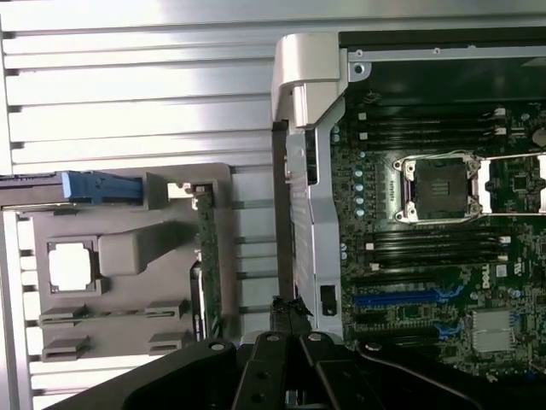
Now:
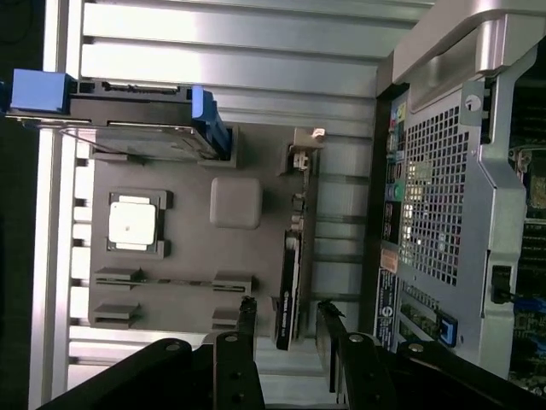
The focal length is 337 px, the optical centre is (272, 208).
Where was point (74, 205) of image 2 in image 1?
[20, 256]
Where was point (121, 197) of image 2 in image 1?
[58, 245]
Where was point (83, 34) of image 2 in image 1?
[8, 104]
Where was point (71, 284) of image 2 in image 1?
[26, 326]
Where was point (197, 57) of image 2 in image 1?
[112, 113]
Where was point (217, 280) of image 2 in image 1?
[149, 308]
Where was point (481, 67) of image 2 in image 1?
[297, 123]
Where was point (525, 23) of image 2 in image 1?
[321, 88]
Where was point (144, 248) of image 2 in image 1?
[84, 287]
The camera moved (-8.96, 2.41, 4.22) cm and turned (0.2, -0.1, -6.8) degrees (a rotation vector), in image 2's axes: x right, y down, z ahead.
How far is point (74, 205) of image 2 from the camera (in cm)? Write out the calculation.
Same point in image 1: (20, 256)
Lens distortion: small
With the camera's turn undone = (20, 256) rotated by (-0.2, 0.1, 6.8) degrees = (17, 227)
Parallax in x = 17 - 74 = -57 px
Pixels from centre = 17 - 272 = -255 px
Depth = (focal length × move right - pixels from centre × move ahead) / parallax = (337 × (-8.96) - (-255) × 4.22) / (-57) = (-3019.52 - (-1076.1)) / (-57) = -1943.42 / (-57) = 34.1 cm
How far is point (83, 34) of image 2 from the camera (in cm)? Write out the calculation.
Same point in image 1: (8, 104)
Lens distortion: small
With the camera's turn undone = (8, 104) rotated by (-0.2, 0.1, 6.8) degrees = (23, 75)
Parallax in x = 23 - 83 = -60 px
Pixels from centre = 23 - 272 = -249 px
Depth = (focal length × move right - pixels from centre × move ahead) / parallax = (337 × (-8.96) - (-249) × 4.22) / (-60) = (-3019.52 - (-1050.78)) / (-60) = -1968.74 / (-60) = 32.8 cm
